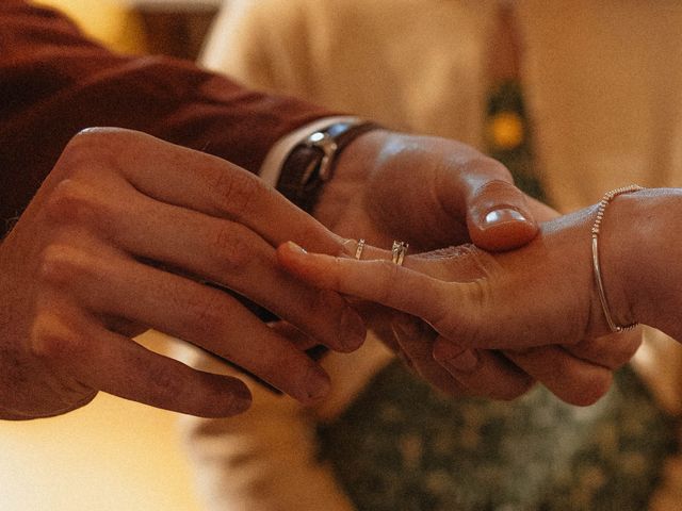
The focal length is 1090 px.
Find out if the wristwatch at pixel (x=317, y=161) is farther than 0.3 metres from the camera Yes.
The shirt cuff at pixel (x=290, y=144) is it farther from camera than the gold bracelet at pixel (x=596, y=253)? Yes.
Quick sanity check: the spot at (x=580, y=277) more than 0.2 metres out from the camera? Yes.
what is distance between the wristwatch at pixel (x=317, y=161) and the shirt cuff at pixel (x=290, y=144)
I need it in m. 0.014
Now find how far the spot at (x=259, y=264) is from the gold bracelet at pixel (x=596, y=253). I need it in m. 0.126
